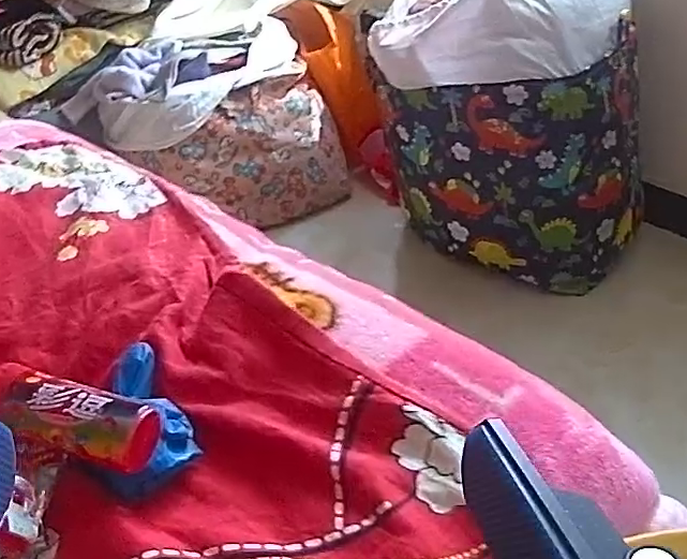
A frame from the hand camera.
**In this picture, how far from the camera is the spot at pixel (650,220) (cm)?**
140.5 cm

**how far away is the spot at pixel (477,87) from the spot located at (254,150)
(in cm)**
55.0 cm

**Compute the norm of the vector from the dinosaur-print hamper located at (521,162) to the spot located at (84,414). (in cm)**
97.1 cm

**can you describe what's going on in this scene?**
a bed or similar surface with red and pink bedding fills the front, with a red tube-shaped package and some crumpled blue plastic lying on it. behind it, patterned fabric containers stand on a pale floor, with clothes piled around the left one.

**How far is the dinosaur-print hamper located at (521,162) from me, looking through this camera (cm)?**
110.6 cm

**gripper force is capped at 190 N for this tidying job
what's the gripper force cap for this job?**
190 N

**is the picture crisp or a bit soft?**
a bit soft and grainy

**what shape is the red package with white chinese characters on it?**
a tube, roughly cylindrical

